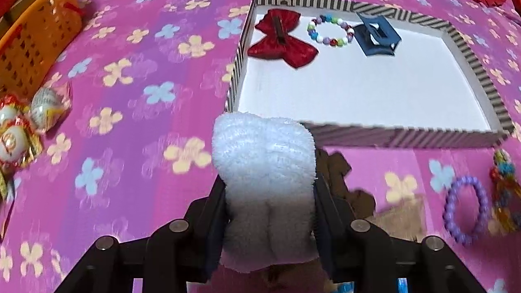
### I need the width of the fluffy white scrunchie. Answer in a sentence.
My estimate is 3.6 centimeters.

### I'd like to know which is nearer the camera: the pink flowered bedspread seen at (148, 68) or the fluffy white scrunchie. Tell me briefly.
Closer: the fluffy white scrunchie

